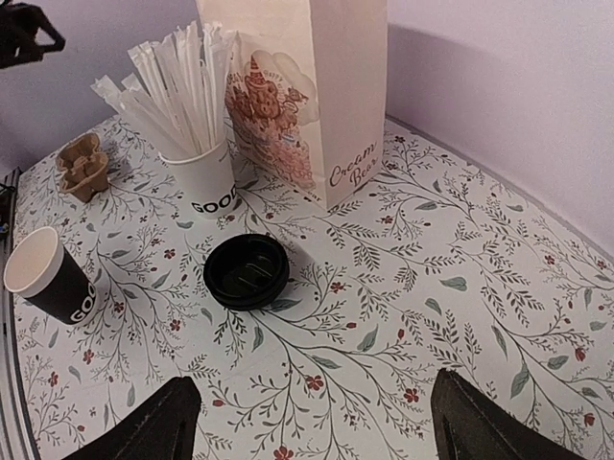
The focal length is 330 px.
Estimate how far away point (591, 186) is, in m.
0.32
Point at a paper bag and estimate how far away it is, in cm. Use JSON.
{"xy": [305, 95], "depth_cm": 30.7}
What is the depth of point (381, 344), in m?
0.30
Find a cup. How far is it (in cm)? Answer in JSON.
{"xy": [205, 177], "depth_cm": 36.7}
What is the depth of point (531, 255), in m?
0.34
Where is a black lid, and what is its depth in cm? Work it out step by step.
Position in the image: (246, 275)
Endpoints: (203, 272), (289, 272)
Span in pixels = 289 - 203 = 86 px
Actual span: about 9.1 cm
Distance from the camera = focal length * actual span / span in pixels = 330 * 9.1 / 86 = 34.9 cm
